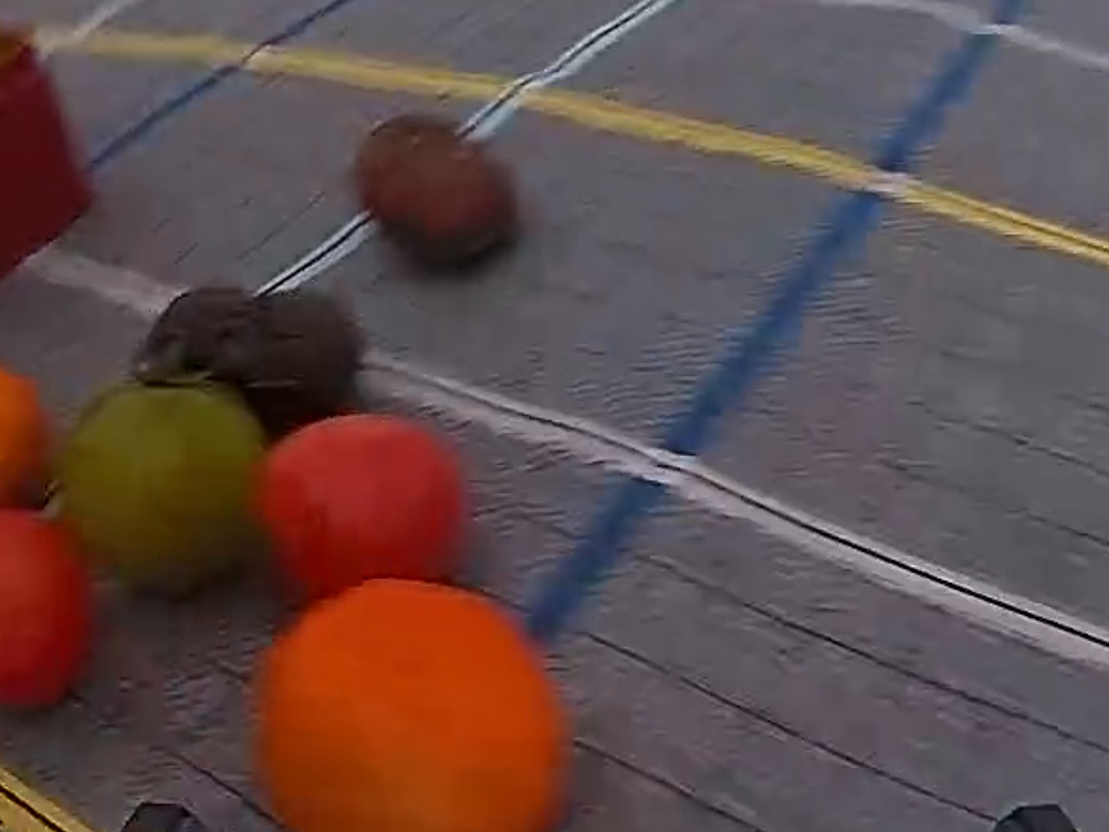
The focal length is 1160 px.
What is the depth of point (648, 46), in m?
0.32
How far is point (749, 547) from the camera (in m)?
0.19
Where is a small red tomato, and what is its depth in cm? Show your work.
Pixel: (358, 500)
Edge pixels: (259, 519), (462, 485)
Size in pixels = √((462 − 259)² + (519 − 485)²) = 206 px
True size ≈ 3.2 cm
Distance = focal length × true size / size in pixels = 1160 × 3.2 / 206 = 18.0 cm
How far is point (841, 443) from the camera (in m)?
0.20
